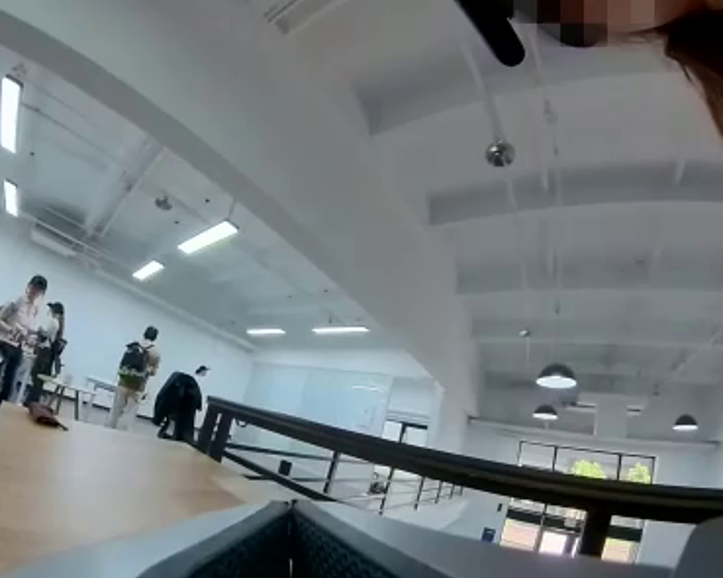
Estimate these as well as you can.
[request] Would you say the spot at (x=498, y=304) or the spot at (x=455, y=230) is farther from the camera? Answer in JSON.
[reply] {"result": "spot at (x=498, y=304)"}
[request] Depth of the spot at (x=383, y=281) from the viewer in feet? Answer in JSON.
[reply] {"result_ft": 9.8}
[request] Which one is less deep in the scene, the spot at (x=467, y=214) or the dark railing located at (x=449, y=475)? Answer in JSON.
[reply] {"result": "dark railing located at (x=449, y=475)"}
